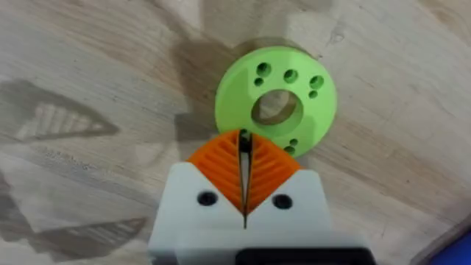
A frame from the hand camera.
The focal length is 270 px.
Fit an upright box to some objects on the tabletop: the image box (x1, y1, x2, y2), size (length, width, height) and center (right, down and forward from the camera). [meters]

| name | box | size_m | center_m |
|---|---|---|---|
| green ring disc | [215, 46, 336, 157] | [0.092, 0.076, 0.018] | [0.033, -0.027, 0.208] |

